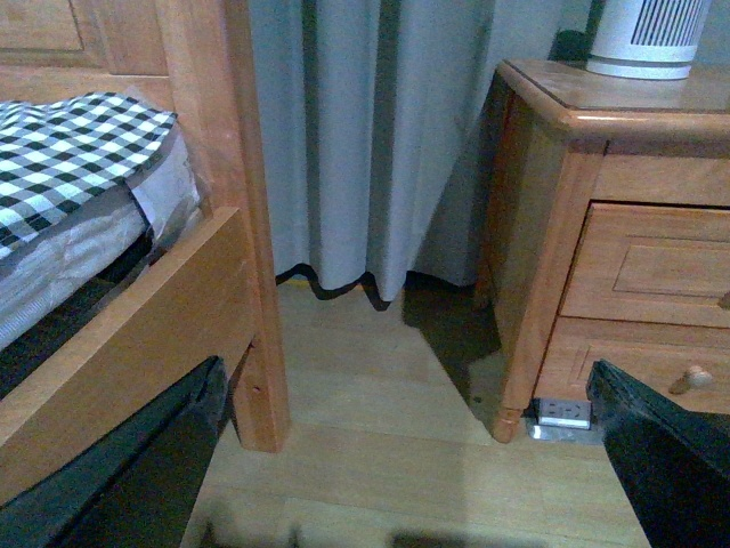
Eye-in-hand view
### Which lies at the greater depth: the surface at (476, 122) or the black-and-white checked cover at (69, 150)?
the surface at (476, 122)

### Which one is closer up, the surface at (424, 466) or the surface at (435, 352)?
the surface at (424, 466)

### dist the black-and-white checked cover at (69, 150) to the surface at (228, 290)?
around 177 mm

